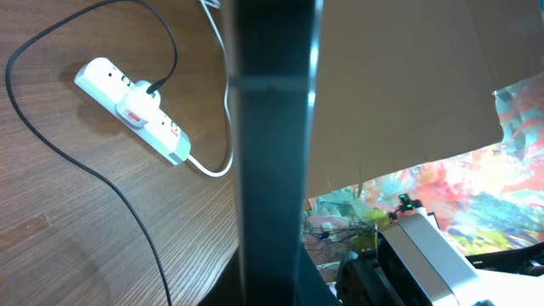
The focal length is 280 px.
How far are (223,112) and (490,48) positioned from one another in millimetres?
752

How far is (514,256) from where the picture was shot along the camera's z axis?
0.692 feet

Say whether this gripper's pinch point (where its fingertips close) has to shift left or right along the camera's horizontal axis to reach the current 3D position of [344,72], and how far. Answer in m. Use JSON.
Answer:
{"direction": "right", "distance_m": 0.225}

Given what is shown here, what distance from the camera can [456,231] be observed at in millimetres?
2431

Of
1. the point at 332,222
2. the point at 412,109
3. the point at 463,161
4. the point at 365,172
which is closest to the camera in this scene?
the point at 412,109

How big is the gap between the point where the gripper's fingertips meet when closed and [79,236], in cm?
32.9

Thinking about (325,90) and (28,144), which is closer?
(28,144)

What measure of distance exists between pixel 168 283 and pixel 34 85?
0.32 m

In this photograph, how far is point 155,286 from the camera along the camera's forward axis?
15.38 inches

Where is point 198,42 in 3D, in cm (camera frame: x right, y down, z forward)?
(-19.4, -29.2, 71.7)

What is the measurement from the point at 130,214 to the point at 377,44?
2.560 feet

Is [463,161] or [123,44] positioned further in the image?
[463,161]

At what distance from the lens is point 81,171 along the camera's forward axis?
0.35 m

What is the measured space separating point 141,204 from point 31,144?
0.15 metres

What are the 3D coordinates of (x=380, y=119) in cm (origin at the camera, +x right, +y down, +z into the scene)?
(34.4, -11.0, 87.7)

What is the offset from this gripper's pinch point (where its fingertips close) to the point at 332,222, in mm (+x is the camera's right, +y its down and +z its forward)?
(581, 625, 2558)

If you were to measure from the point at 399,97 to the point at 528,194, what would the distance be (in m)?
2.25

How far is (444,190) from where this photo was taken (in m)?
2.35

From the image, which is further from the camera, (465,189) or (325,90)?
(465,189)

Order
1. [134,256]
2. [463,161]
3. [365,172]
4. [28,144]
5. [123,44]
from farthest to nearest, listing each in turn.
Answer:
[463,161] > [365,172] > [123,44] > [134,256] > [28,144]

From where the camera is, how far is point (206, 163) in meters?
0.58

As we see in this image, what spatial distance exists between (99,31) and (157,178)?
258 millimetres

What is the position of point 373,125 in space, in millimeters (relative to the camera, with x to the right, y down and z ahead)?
(326, -92, 888)

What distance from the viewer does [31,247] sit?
281 millimetres

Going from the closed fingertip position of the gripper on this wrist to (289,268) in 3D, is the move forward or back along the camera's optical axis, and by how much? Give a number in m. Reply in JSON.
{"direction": "back", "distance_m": 0.036}

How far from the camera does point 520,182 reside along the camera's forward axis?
2210mm

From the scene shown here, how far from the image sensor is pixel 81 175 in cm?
34.8
